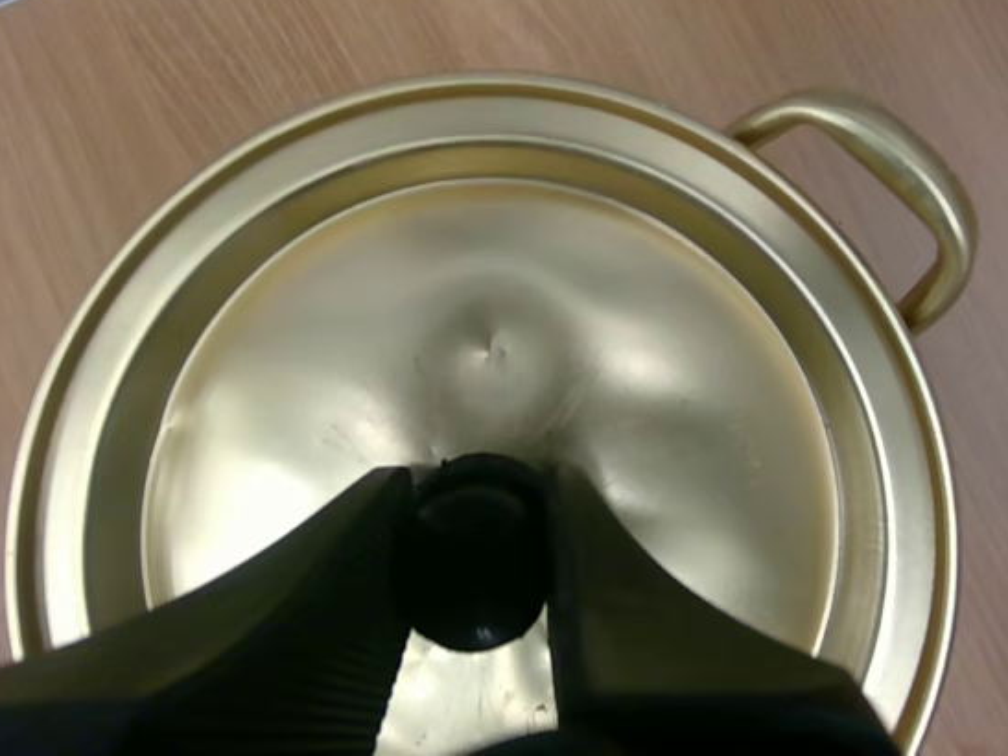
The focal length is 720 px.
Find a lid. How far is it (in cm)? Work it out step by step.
Pixel: (529, 268)
Edges: (63, 344), (941, 435)
Apparent size = √((941 - 63)² + (435 - 344)²) = 883 px
Real size ≈ 15.8 cm
Distance from the camera = focal length × real size / apparent size = 720 × 15.8 / 883 = 12.9 cm
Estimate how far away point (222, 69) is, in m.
0.22
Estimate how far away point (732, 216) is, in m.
0.13
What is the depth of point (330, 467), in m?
0.14
